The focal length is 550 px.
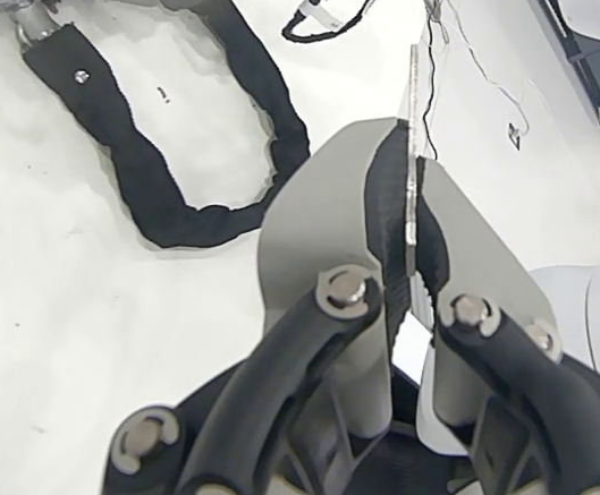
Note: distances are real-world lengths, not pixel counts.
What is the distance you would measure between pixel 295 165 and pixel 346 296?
0.35 meters

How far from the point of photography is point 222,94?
0.42 m

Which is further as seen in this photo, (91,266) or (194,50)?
(194,50)

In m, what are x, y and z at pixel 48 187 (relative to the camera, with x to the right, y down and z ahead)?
(-0.131, -0.033, 0.312)

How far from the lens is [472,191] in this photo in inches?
86.08

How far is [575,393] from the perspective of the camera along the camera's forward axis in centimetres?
7.4

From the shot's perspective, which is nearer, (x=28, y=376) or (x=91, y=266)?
(x=28, y=376)

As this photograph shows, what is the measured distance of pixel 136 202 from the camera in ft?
1.11

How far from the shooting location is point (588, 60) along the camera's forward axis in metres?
3.82

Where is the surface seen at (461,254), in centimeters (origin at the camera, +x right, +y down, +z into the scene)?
(3.0, 0.2, 10.1)

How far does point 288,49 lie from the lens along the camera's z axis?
0.49 meters

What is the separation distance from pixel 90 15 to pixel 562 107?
155.55 inches

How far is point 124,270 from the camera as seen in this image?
1.088 feet

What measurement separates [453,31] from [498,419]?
277.2 cm

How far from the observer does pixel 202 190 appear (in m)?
0.38

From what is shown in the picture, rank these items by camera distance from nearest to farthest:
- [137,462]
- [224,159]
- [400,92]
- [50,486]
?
[137,462]
[50,486]
[224,159]
[400,92]

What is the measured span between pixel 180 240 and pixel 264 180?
0.353 ft

